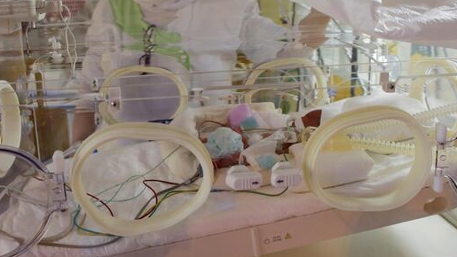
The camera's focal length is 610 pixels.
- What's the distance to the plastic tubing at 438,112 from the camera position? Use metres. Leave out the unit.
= 0.915
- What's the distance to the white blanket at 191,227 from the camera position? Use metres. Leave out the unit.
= 0.867
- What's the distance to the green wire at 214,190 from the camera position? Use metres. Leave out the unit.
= 0.926
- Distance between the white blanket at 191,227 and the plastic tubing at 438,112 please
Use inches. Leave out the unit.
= 15.8
